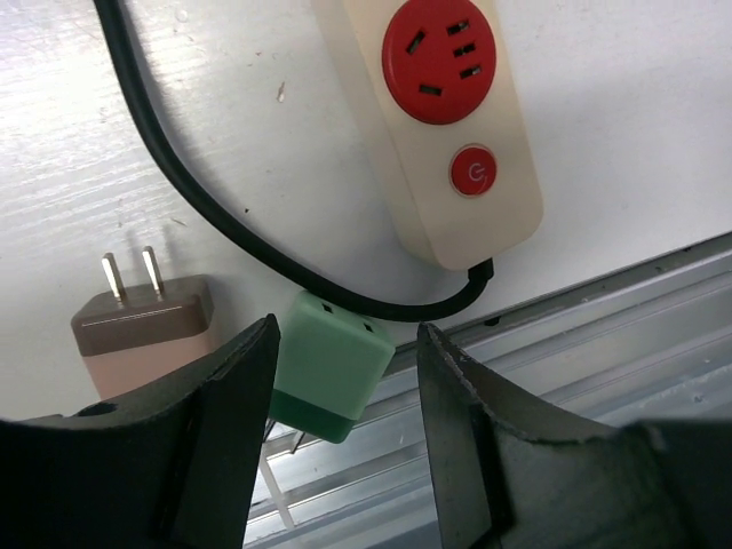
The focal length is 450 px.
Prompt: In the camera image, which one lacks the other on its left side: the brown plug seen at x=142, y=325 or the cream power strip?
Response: the brown plug

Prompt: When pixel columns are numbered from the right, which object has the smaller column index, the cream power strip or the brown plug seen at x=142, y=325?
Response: the cream power strip

